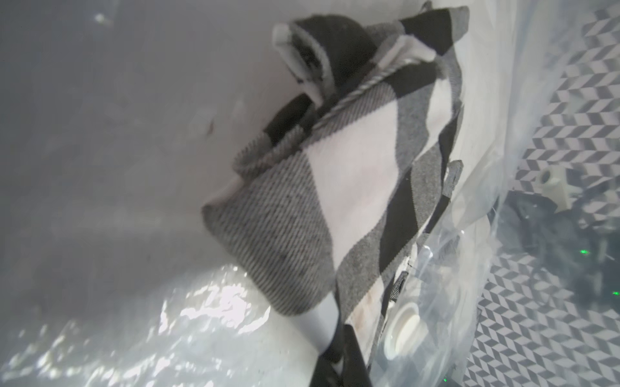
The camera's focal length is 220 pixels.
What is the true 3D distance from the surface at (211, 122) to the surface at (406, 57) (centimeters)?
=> 7.7 centimeters.
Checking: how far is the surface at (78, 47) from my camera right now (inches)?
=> 2.4 inches.
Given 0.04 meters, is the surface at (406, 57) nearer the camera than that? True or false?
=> False.
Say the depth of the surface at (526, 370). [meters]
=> 0.544 meters.
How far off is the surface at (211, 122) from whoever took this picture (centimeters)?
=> 8.8 centimeters.
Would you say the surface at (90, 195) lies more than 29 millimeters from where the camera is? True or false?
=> True.
